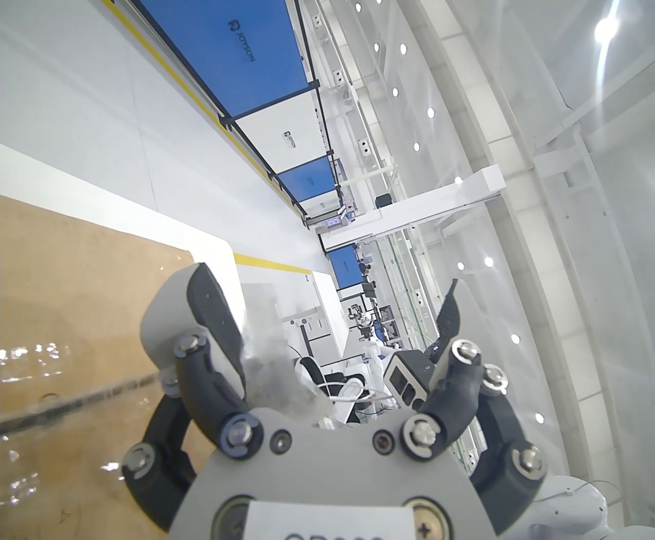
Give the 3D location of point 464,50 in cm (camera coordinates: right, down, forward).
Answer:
(262.4, -441.6, 455.4)

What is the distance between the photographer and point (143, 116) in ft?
4.593

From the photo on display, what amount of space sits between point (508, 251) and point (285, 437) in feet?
21.345

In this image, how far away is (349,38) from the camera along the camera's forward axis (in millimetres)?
6132

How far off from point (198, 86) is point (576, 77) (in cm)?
494.1

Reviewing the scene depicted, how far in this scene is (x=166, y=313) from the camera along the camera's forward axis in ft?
0.272

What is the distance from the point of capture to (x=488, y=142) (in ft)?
14.984

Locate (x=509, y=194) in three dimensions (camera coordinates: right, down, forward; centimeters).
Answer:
(337.9, -145.2, 453.9)

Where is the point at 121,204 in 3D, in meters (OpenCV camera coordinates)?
(-0.345, -0.108, 0.381)

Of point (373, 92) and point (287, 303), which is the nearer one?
point (287, 303)

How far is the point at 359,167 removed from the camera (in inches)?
255.53

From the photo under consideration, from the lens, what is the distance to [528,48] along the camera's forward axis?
11.561 feet

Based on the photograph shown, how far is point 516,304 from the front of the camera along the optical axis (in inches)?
211.50

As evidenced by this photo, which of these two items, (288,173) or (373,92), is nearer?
(288,173)

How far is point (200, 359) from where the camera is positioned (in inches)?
2.94

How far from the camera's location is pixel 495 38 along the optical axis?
13.106 ft

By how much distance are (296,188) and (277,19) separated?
2807 millimetres

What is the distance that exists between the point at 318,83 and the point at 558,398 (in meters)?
7.335

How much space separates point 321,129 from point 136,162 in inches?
101.59

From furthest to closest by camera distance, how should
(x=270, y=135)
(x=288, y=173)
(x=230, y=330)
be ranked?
(x=288, y=173) > (x=270, y=135) > (x=230, y=330)

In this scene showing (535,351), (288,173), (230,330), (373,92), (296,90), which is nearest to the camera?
(230,330)

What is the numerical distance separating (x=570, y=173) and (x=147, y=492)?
5.524 m
